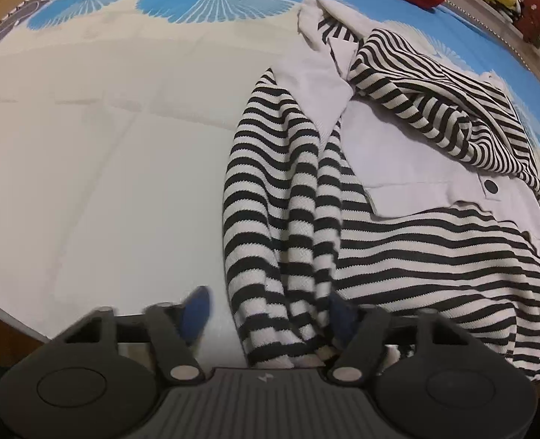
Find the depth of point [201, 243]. About 181 millimeters.
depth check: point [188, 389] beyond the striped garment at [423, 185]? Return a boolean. False
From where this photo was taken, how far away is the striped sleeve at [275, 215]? About 195 millimeters.
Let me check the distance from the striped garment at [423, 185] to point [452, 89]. About 140 millimeters.
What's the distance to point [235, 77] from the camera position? About 258 millimeters.
